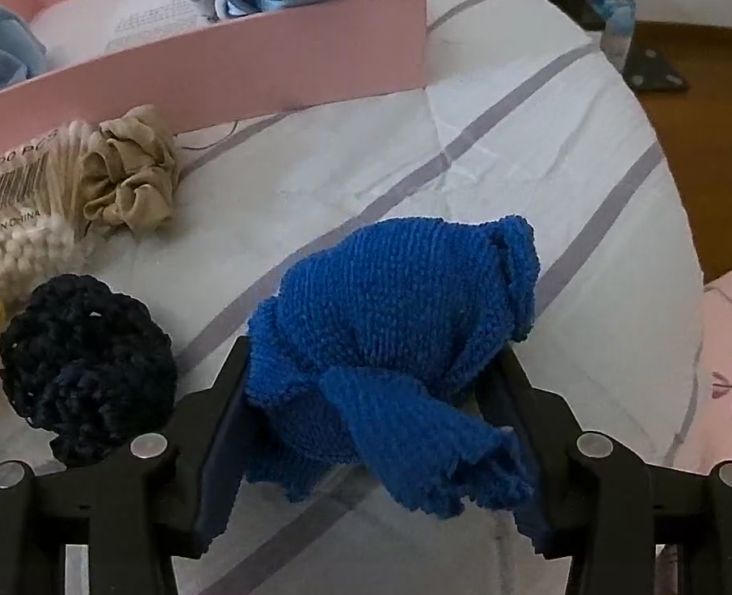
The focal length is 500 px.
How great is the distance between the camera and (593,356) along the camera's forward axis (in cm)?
12.7

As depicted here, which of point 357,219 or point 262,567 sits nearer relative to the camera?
point 262,567

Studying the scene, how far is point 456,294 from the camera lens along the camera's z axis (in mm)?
94

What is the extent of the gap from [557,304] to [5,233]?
178mm

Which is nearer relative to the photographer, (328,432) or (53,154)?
(328,432)

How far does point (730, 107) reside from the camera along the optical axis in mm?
1228

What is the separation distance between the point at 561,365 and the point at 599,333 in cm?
1.6

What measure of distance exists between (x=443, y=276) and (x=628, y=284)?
0.080 m

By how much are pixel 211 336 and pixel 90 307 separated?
0.036 metres

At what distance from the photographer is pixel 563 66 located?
0.653ft

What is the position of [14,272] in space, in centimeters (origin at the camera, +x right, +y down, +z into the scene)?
(-11.8, -0.4, 13.8)

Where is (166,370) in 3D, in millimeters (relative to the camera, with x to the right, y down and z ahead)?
(-54, 21, 127)

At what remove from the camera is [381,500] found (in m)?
0.112

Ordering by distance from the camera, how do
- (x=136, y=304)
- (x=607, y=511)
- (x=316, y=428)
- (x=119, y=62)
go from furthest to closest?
(x=119, y=62), (x=136, y=304), (x=316, y=428), (x=607, y=511)

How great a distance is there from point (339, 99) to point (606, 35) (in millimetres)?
1205

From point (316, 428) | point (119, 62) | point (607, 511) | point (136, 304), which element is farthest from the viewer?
point (119, 62)

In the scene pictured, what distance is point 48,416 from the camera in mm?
110

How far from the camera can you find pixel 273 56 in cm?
16.9

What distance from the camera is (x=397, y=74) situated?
18.6 centimetres

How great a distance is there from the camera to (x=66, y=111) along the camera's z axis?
0.166m

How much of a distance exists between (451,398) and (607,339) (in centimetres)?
6.0

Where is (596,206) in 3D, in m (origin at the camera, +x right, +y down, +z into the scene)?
(0.078, -0.029, 0.155)

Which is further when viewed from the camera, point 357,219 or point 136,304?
point 357,219
